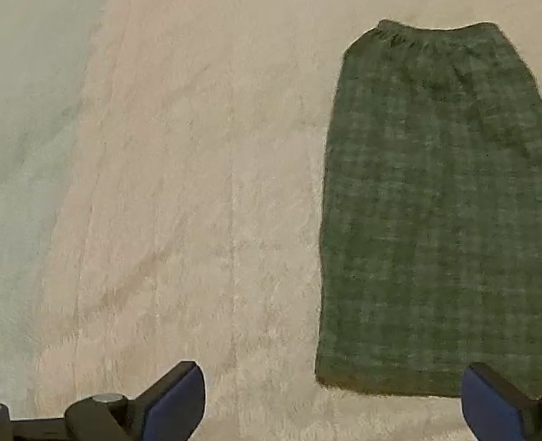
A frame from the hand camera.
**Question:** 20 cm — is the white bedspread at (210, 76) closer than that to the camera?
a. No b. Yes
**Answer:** a

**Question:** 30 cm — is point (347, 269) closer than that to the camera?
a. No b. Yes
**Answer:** a

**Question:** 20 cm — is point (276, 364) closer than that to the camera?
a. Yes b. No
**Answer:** b

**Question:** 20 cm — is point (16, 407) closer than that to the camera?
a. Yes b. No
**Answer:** b

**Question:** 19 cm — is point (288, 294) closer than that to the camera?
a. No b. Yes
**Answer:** a

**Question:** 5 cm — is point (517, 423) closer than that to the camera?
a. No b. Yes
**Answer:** a

